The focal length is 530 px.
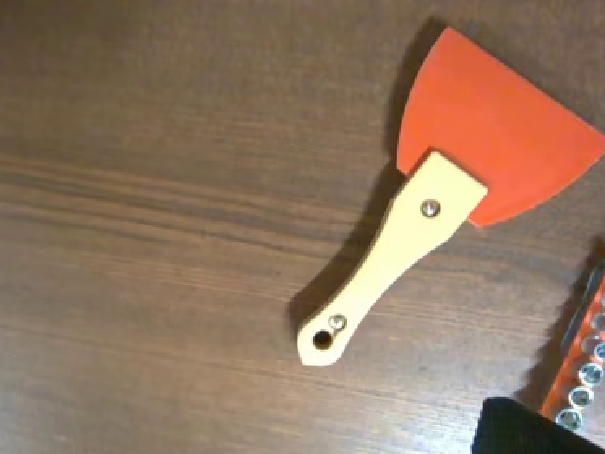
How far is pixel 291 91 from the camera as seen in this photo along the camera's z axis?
0.965 ft

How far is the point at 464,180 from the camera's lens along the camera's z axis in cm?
28.1

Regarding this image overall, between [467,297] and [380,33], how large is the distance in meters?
0.15

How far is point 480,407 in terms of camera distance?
30.6cm

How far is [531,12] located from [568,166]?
0.271ft

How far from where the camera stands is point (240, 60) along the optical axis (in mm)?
293

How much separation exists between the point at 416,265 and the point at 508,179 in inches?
2.50

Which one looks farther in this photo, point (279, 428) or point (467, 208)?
point (279, 428)

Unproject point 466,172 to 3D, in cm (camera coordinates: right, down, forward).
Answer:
(8.1, -2.7, 28.1)

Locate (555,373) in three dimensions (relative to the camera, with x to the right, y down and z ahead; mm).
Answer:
(133, 79, 304)

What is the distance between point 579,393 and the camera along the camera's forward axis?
0.29 metres

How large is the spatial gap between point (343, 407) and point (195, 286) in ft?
0.36

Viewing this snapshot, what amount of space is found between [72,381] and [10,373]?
41mm

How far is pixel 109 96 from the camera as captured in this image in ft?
0.96

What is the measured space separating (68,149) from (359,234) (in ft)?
0.58

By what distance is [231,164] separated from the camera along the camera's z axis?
297 millimetres

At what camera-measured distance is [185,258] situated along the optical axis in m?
0.30

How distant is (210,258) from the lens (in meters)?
0.30

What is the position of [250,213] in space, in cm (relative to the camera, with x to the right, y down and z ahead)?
(-3.0, -0.8, 29.8)

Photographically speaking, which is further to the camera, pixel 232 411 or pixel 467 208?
pixel 232 411
